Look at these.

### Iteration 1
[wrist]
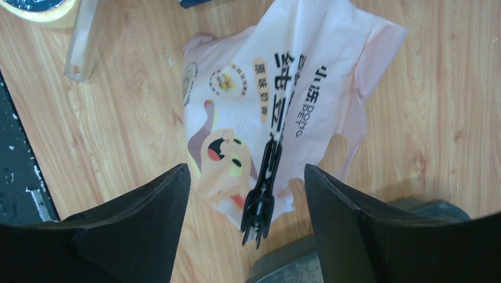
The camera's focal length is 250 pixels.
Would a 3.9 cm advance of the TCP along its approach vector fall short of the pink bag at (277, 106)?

yep


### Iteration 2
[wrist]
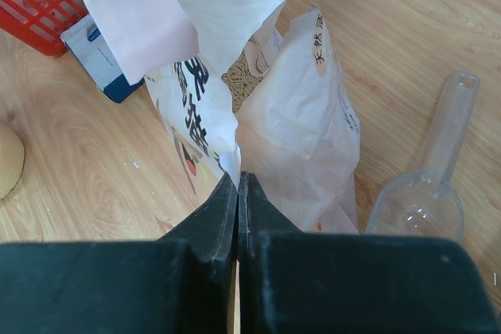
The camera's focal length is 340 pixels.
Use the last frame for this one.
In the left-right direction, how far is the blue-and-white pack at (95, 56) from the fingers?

left 15.4 cm

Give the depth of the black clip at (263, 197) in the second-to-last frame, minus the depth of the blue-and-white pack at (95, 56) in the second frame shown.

-17.0 cm

